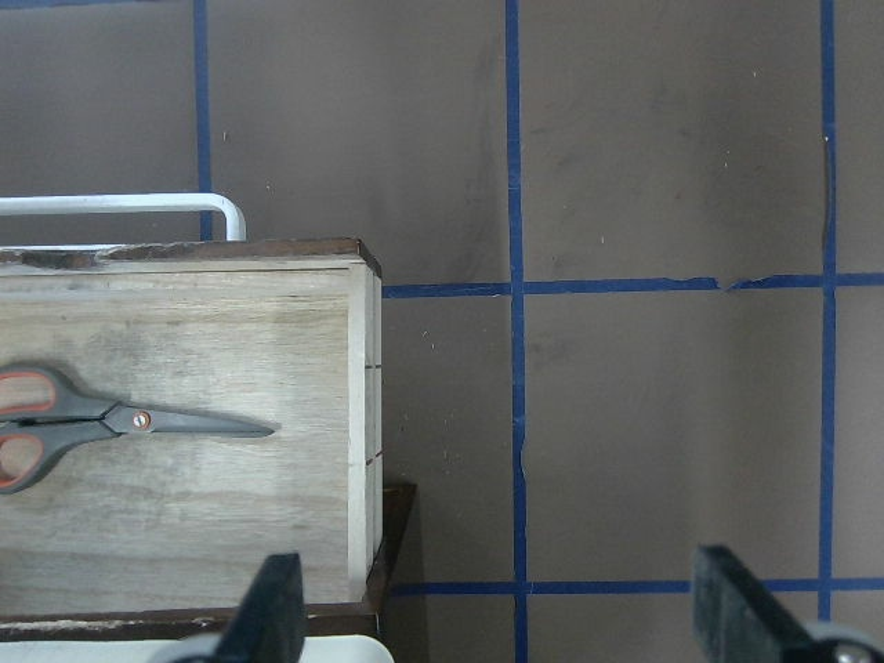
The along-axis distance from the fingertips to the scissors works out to 0.227 m.
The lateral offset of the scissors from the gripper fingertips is 0.256 m to the left.
